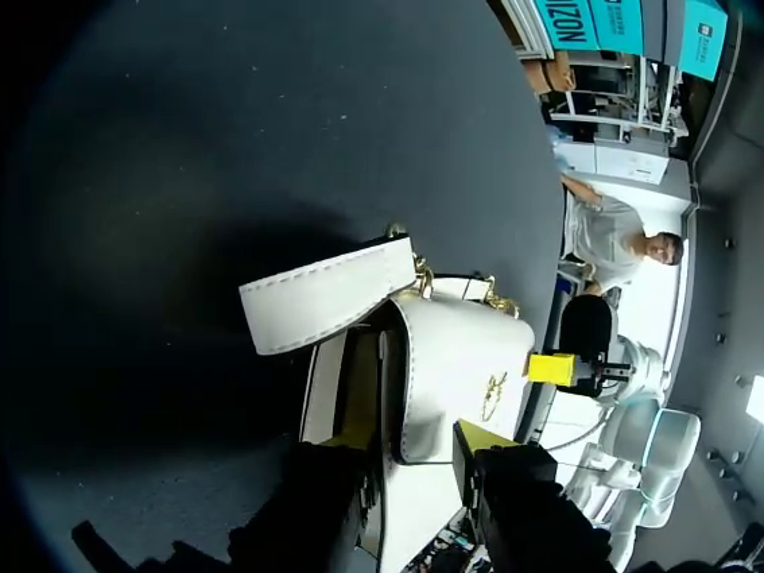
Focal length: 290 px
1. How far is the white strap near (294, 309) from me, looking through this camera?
Its depth is about 6.0 cm.
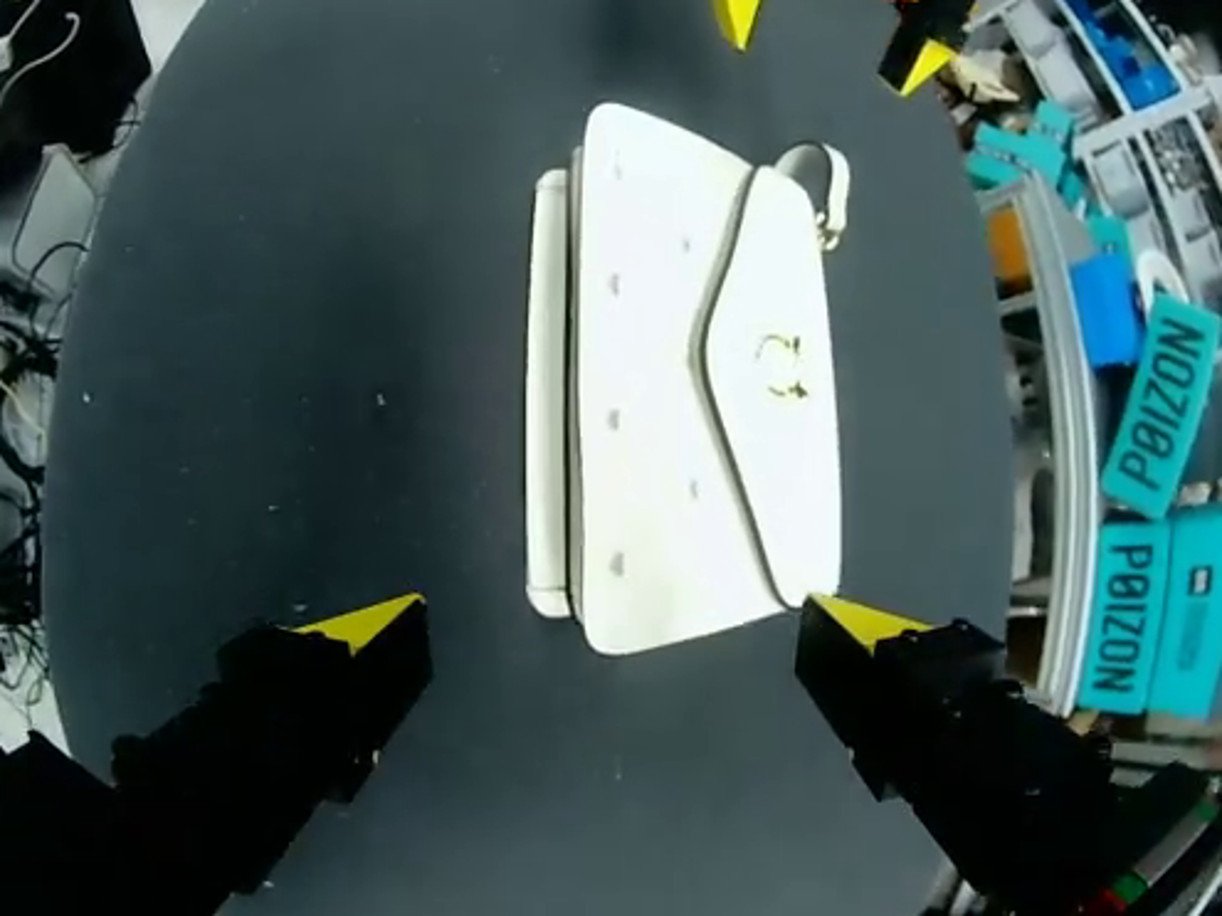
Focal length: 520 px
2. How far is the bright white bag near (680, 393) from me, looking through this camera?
Its depth is about 18.4 cm.
